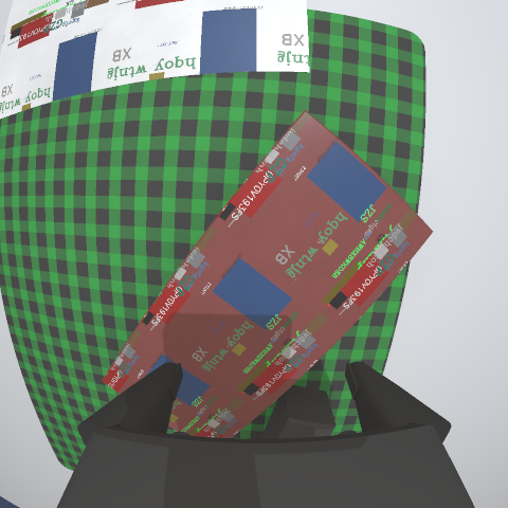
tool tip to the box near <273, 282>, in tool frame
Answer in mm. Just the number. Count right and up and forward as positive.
(+5, +19, +38)

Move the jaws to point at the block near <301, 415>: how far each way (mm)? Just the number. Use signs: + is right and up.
(+20, -55)

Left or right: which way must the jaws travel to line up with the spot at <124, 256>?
left

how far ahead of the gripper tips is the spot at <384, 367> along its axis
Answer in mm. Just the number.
54

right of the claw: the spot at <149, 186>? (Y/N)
N.

